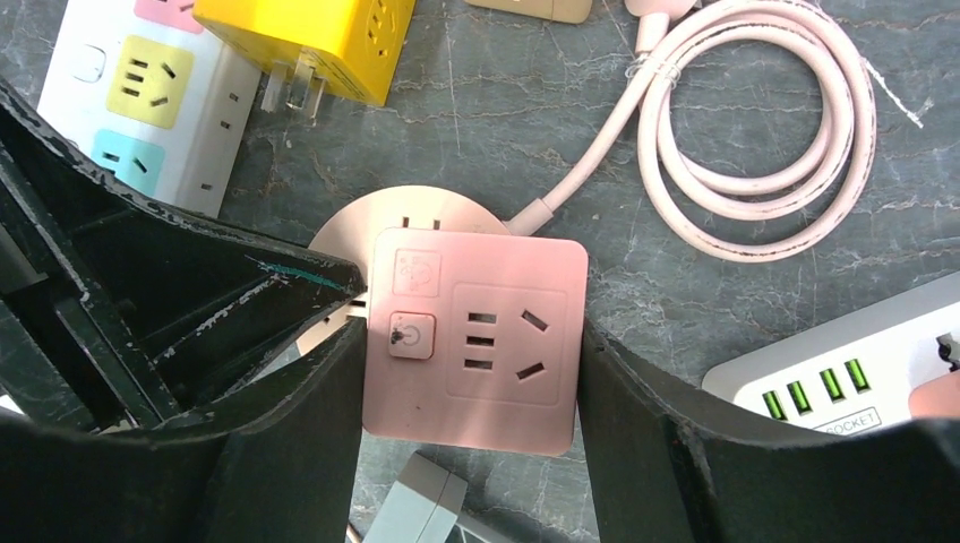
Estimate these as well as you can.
(1) On the horizontal interval spanning the centers of the pink cube adapter @ (498, 328) and the yellow adapter @ (306, 40), which end, right or left, is the pink cube adapter @ (498, 328) at?
Solution: right
(2) Printing this photo line by line beginning at the top, would the pink cube adapter @ (498, 328) start printing earlier than the yellow adapter @ (306, 40)?
Solution: no
(3) In a mirror-image copy of this photo, is the pink cube adapter @ (498, 328) to the left or right of the yellow adapter @ (306, 40)?
Solution: left
